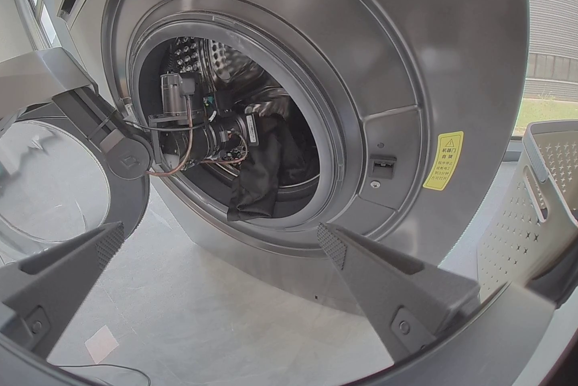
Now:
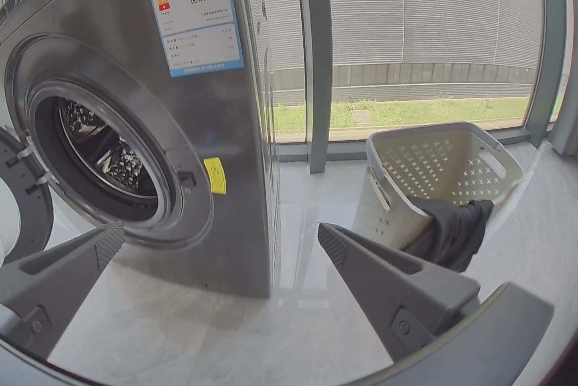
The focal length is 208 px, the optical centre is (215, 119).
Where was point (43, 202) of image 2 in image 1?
[140, 183]
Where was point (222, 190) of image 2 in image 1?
[441, 185]
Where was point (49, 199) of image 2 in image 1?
[146, 180]
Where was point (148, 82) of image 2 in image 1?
out of view
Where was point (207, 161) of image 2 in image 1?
[443, 138]
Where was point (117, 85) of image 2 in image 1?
out of view
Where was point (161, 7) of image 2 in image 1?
out of view
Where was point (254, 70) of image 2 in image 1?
moved
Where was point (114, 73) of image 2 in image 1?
out of view
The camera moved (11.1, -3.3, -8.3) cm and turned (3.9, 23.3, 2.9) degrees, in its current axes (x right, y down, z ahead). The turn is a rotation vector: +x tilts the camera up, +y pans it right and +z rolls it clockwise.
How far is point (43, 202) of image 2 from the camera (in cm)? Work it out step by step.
Match in image 1: (140, 183)
Lens distortion: too large to triangulate
Depth by eye ≈ 38.7 cm
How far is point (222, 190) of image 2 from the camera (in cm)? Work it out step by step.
Match in image 1: (441, 185)
Lens distortion: too large to triangulate
Depth by eye ≈ 24.7 cm
